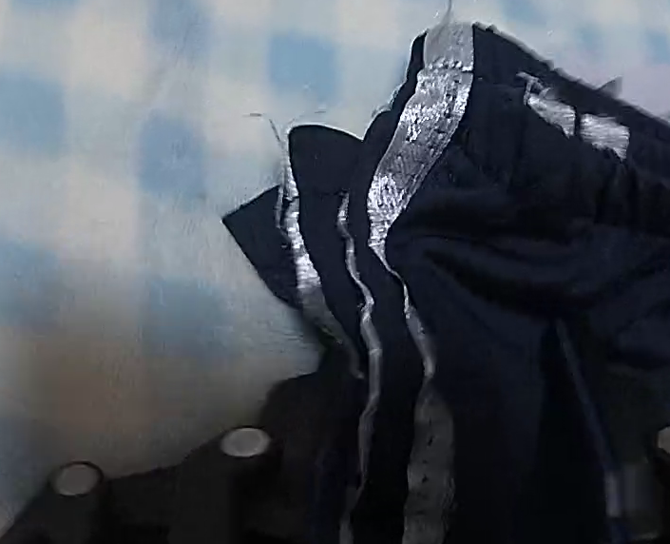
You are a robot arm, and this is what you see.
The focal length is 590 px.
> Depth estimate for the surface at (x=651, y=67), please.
14 centimeters
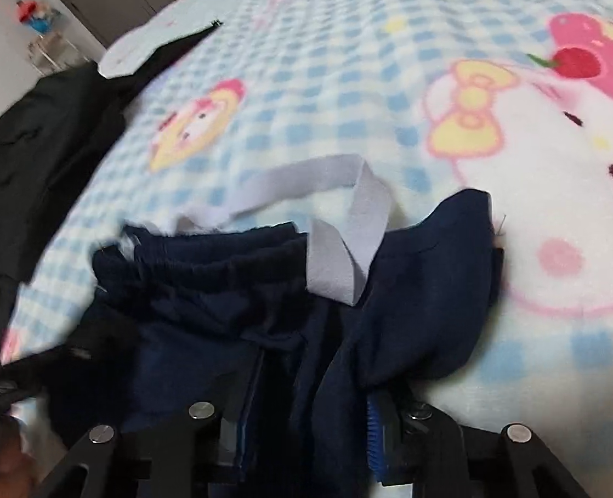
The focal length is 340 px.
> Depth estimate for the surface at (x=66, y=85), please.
35 centimeters
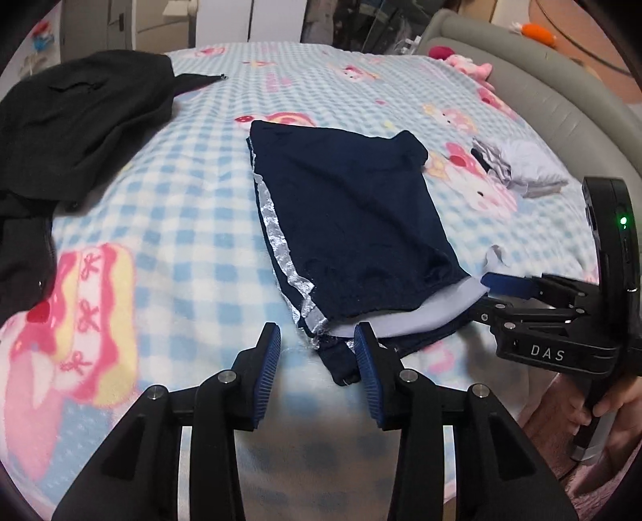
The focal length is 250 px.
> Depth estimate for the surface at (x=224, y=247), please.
17 centimeters
